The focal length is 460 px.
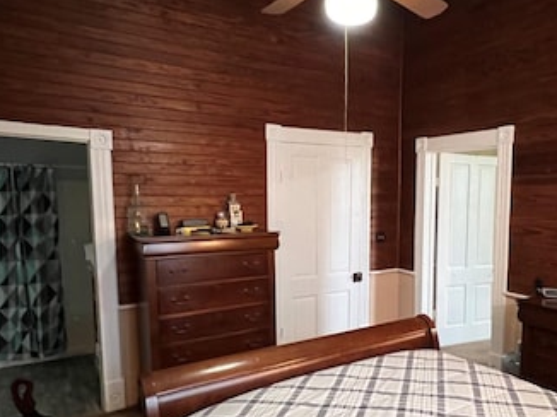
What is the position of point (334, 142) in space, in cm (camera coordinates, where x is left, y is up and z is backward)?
(-53, 57, -414)

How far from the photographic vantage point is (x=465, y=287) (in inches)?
175

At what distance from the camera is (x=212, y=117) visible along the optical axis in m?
3.73

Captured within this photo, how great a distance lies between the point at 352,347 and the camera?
221cm

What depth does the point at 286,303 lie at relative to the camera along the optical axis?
398 cm

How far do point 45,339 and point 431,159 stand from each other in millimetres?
3943

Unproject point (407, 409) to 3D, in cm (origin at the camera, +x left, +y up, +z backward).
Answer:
(-48, -74, -159)

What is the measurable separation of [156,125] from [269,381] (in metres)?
2.23

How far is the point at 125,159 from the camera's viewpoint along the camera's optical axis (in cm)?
347

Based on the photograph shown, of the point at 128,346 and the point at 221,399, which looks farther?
the point at 128,346

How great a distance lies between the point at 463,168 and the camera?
14.3 ft

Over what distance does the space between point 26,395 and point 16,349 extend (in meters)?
2.15

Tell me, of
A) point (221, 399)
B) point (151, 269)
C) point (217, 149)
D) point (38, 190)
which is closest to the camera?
point (221, 399)

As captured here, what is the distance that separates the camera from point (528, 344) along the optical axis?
2.75m

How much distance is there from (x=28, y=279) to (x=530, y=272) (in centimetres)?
430

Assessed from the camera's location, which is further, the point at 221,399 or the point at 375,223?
the point at 375,223

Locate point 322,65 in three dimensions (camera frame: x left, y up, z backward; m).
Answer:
(-0.42, 1.22, -4.12)

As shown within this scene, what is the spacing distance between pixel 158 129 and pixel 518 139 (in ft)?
8.80

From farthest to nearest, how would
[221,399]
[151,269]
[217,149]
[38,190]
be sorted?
1. [38,190]
2. [217,149]
3. [151,269]
4. [221,399]

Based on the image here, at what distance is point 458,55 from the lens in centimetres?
381

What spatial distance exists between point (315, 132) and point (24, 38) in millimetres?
2100

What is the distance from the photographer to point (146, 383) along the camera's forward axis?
1.78 m

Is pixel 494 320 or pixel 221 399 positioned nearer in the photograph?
pixel 221 399
